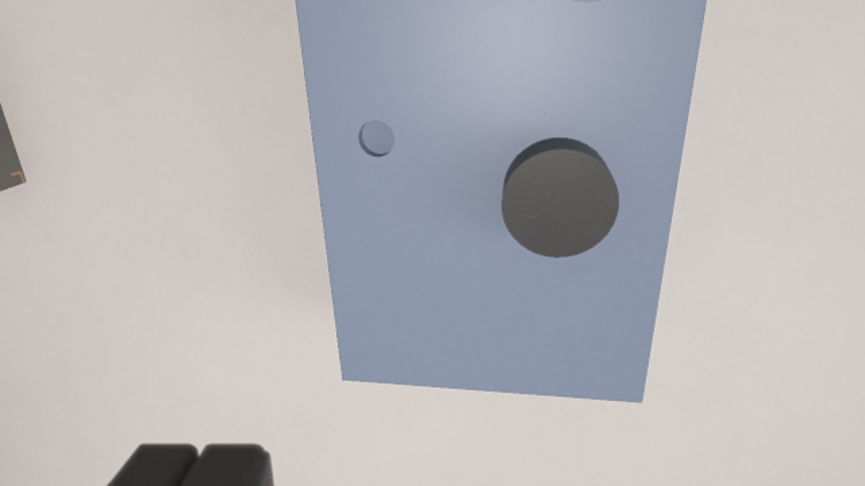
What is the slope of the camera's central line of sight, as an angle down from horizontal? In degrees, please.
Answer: 65
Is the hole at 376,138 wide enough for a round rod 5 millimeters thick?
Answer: Yes.
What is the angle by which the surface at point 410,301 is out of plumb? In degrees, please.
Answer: 90
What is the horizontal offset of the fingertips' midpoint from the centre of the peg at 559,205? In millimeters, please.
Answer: 59
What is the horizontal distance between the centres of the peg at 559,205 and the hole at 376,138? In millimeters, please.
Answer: 50
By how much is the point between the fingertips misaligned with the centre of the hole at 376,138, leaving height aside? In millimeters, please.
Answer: 35
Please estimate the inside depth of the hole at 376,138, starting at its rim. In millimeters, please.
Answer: 3
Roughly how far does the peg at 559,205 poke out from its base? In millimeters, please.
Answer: 12
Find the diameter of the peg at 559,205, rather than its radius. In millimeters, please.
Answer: 28
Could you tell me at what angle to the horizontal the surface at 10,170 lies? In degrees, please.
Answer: 90
